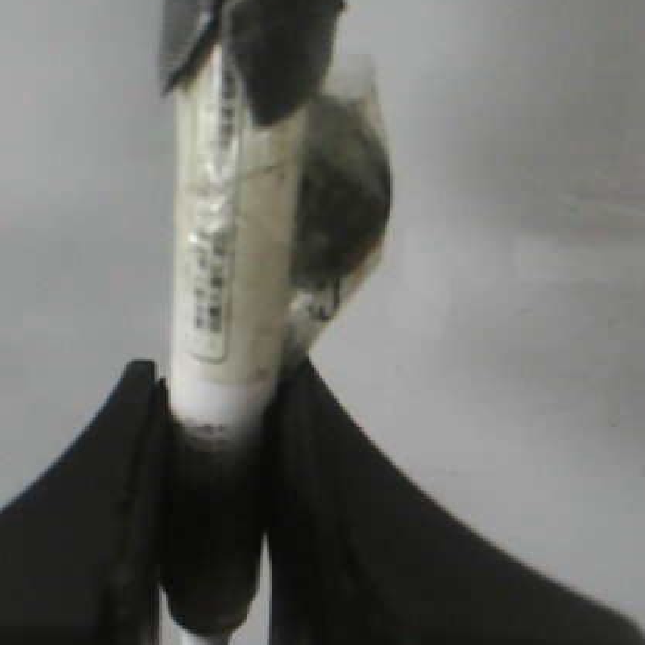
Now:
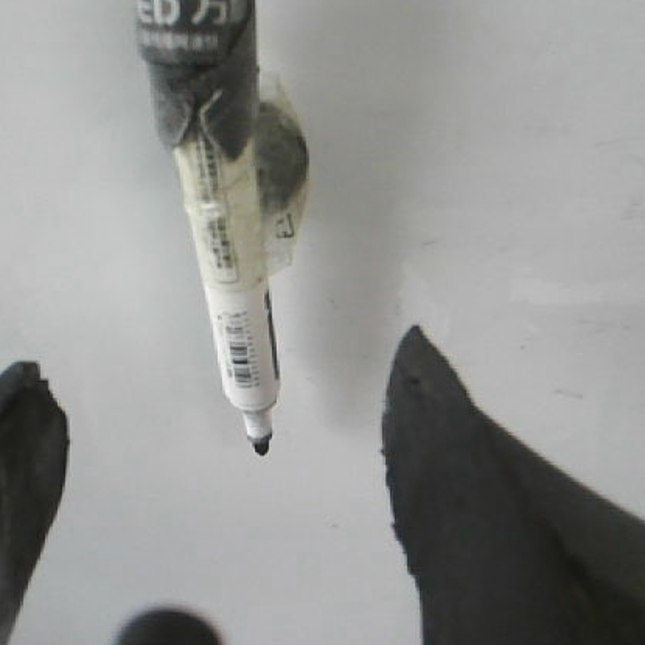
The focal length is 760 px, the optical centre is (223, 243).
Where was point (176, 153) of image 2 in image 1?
moved
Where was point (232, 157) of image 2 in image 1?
moved
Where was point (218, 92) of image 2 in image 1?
moved
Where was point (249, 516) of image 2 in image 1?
hidden
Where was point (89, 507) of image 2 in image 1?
hidden
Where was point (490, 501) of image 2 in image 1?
on the gripper
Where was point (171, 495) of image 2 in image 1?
hidden
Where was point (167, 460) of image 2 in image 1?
hidden
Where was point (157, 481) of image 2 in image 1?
hidden
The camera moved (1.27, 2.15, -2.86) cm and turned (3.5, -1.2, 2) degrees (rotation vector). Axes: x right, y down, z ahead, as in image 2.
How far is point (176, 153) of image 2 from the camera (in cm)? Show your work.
Same point in image 1: it moved, so can't triangulate
Depth: about 15.1 cm
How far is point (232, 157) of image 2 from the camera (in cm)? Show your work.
Same point in image 1: it moved, so can't triangulate
Depth: about 15.0 cm
